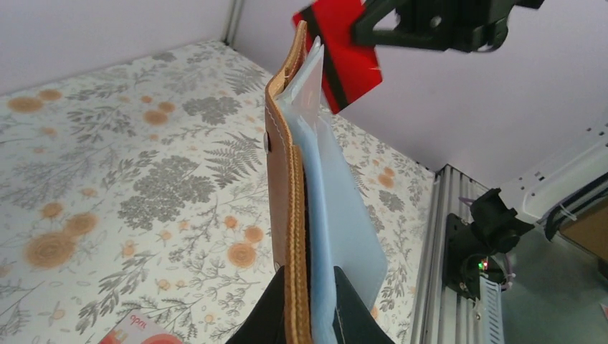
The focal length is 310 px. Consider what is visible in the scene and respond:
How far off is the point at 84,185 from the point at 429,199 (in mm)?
656

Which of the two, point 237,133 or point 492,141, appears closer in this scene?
point 237,133

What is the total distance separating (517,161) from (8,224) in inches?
38.83

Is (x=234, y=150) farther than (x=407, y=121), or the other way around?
(x=407, y=121)

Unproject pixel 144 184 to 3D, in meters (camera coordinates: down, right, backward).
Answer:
(0.020, -0.236, -0.453)

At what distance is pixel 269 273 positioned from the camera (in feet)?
1.418

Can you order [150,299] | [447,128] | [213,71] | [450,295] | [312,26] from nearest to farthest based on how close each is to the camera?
[312,26], [150,299], [450,295], [213,71], [447,128]

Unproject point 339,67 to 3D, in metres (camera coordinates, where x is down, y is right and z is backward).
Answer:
(-0.080, 0.026, -0.238)

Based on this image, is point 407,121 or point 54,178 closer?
point 54,178

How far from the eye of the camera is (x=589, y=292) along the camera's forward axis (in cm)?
69.2

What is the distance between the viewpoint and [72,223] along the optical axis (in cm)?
37.8

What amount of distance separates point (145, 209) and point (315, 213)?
0.426 m

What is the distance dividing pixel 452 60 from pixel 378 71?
1.925 feet

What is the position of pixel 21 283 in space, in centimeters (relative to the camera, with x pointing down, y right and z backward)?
(11.6, -29.4, -31.8)

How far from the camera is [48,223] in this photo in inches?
14.47

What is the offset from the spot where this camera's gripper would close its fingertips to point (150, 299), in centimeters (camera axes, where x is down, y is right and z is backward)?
(11.3, -17.9, -25.7)

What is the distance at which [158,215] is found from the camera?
16.87 inches

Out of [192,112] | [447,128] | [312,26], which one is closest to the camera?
[312,26]

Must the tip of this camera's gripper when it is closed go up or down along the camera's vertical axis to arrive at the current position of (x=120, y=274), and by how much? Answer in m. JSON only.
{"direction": "down", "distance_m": 0.086}

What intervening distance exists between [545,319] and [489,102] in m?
0.474

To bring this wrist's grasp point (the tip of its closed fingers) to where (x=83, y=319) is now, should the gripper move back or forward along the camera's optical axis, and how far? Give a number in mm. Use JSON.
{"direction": "forward", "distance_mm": 221}

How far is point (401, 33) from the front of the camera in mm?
239

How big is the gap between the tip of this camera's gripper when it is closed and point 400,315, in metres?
0.438

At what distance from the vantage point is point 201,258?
410mm

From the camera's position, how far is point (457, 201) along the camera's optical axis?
74.7 centimetres

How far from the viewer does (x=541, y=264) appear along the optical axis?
2.281 feet

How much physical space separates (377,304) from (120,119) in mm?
515
